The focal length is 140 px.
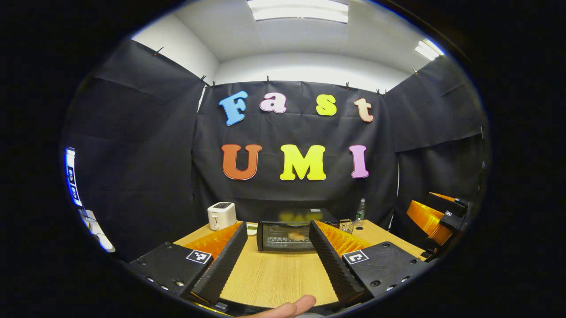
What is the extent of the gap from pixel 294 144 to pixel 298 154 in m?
0.09

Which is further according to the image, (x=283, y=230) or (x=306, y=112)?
(x=306, y=112)

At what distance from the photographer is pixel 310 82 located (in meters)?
1.04

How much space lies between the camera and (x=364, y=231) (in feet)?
1.92

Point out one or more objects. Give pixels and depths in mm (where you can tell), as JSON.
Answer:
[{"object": "black electric oven", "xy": [287, 236], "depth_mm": 481}, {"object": "white toaster", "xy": [221, 215], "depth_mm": 630}, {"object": "bottle", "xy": [361, 210], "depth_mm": 697}, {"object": "small dish", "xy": [251, 228], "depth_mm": 715}, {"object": "wooden table", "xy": [273, 278]}, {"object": "wire rack", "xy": [346, 225]}]

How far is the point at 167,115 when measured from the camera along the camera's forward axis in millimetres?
656

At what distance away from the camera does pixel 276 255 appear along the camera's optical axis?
1.480ft

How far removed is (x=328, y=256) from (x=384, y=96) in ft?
5.20

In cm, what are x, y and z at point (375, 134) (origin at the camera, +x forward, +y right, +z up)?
(94.9, 76.9, 26.0)

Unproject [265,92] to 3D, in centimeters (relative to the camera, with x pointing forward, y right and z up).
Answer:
(101.9, -12.6, 64.4)

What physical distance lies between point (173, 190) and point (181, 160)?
0.799 feet

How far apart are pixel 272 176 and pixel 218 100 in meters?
0.84

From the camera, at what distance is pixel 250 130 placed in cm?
98.5

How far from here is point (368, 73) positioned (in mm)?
1077

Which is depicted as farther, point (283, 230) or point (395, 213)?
point (395, 213)

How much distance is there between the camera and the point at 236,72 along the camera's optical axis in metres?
1.38

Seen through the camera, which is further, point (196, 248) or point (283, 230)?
point (283, 230)

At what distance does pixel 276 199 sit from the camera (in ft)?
3.02
